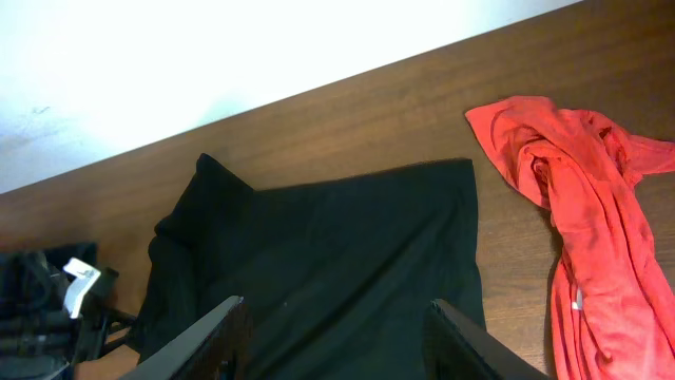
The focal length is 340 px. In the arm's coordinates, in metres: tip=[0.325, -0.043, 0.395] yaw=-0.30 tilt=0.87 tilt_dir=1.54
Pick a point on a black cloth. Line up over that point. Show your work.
Black cloth: pixel (339, 252)
Spot straight below the gripper: (425, 329)
Gap right in the image ~ -0.119 m
Gap up in the image ~ 0.110 m
Image right, in the arm's axes = (cos(yaw), sin(yaw)) = (cos(-0.30), sin(-0.30)) = (0.955, -0.296)
Image up, in the arm's axes = (-sin(yaw), cos(yaw)) = (0.296, 0.955)
Move = gap right * image right + gap up * image up = -0.119 * (0.955, -0.296) + 0.110 * (0.296, 0.955) = (-0.081, 0.140) m
Target = tip + move = (0.325, -0.043) + (-0.081, 0.140) = (0.244, 0.097) m
Distance to move = sqrt((-0.081)**2 + 0.140**2) = 0.162 m
Lined up to begin with (within 0.02 m)? 0.162 >= 0.02, so no
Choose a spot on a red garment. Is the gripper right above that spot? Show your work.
Red garment: pixel (565, 156)
Spot straight below the gripper: (425, 329)
Gap right in the image ~ 0.194 m
Gap up in the image ~ 0.200 m
Image right, in the arm's axes = (cos(yaw), sin(yaw)) = (cos(-0.30), sin(-0.30)) = (0.955, -0.296)
Image up, in the arm's axes = (-sin(yaw), cos(yaw)) = (0.296, 0.955)
Move = gap right * image right + gap up * image up = 0.194 * (0.955, -0.296) + 0.200 * (0.296, 0.955) = (0.244, 0.134) m
Target = tip + move = (0.325, -0.043) + (0.244, 0.134) = (0.569, 0.091) m
Distance to move = sqrt(0.244**2 + 0.134**2) = 0.278 m
Lined up (within 0.02 m)? 0.278 >= 0.02, so no
